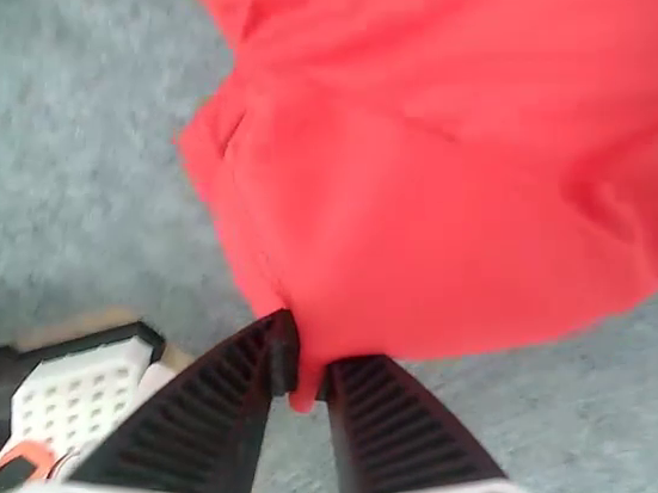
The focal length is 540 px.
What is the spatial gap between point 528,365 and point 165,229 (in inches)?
6.57

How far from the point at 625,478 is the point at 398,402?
0.759 ft

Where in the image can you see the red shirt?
(449, 170)

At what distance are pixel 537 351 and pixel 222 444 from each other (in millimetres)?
183

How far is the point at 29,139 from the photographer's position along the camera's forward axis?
0.199 metres

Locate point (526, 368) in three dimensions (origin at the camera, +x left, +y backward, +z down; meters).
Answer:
(-0.088, -0.240, 0.054)

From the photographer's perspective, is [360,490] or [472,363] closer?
[360,490]

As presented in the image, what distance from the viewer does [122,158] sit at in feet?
0.664

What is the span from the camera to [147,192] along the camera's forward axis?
0.683 feet

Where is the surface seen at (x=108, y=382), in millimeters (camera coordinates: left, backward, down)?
(91, -225, 56)

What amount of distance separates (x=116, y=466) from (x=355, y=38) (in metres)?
0.134

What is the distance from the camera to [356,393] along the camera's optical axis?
0.106 metres

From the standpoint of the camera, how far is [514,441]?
257mm

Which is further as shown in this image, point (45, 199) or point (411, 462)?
point (45, 199)

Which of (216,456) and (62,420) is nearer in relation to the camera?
(216,456)

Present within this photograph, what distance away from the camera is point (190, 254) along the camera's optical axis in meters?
0.219

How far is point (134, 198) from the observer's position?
0.687 ft

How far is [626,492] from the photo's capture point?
0.272m
